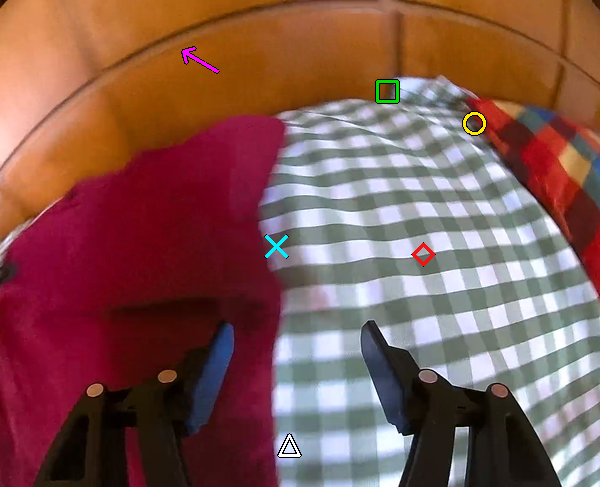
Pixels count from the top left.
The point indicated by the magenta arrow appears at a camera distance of 23.8cm.
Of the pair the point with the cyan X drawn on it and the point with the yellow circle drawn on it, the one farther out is the point with the yellow circle drawn on it.
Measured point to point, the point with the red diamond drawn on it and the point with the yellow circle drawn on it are 20.1cm apart.
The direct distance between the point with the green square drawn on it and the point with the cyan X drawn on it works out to 29.9cm.
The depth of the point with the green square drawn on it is 31.2cm.
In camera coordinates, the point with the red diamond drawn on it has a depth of 14.7cm.
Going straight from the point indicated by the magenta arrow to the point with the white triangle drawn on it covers 39.4cm.
